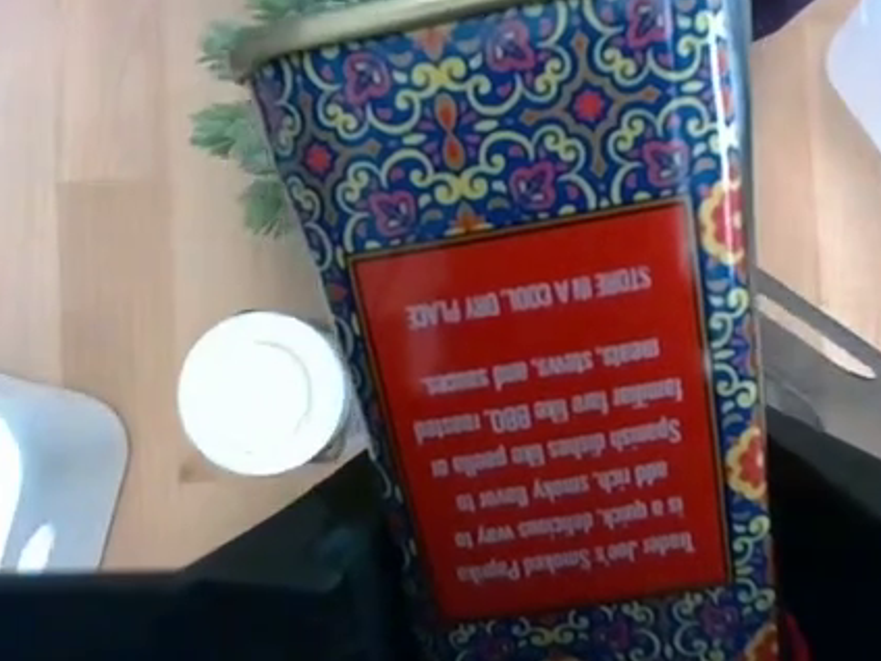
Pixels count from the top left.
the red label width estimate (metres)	0.030
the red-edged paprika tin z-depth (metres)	0.056
